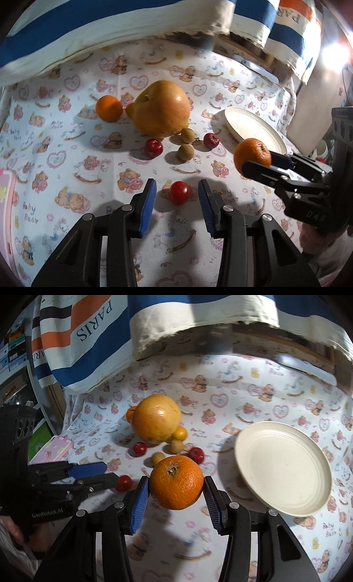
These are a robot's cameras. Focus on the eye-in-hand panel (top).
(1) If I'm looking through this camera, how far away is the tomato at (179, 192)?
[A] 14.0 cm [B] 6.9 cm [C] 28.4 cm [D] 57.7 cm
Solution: A
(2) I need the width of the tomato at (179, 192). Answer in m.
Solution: 0.023 m
